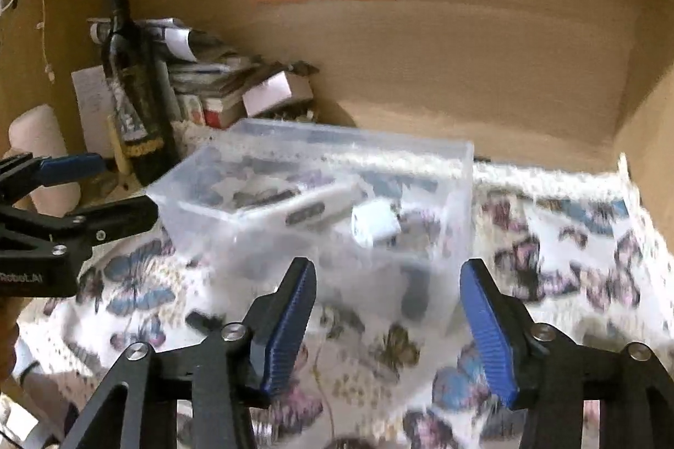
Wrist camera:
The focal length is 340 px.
### Along the horizontal axis of the image, is the small white block @ x=375, y=224 left or right of the dark wine bottle?
A) right
B) left
A

### So the gripper opens to 0.017 metres. Is the small white block @ x=375, y=224 narrow enough for it?
A) Yes
B) No
B

### The butterfly-print cloth @ x=560, y=260 doesn't move. Which way, right or left, does the small white block @ x=375, y=224 need to travel in the image to reach it?
A) right
B) left
A

### On screen, is the small white block @ x=375, y=224 positioned down or up compared with the dark wine bottle?
A) down
B) up
A

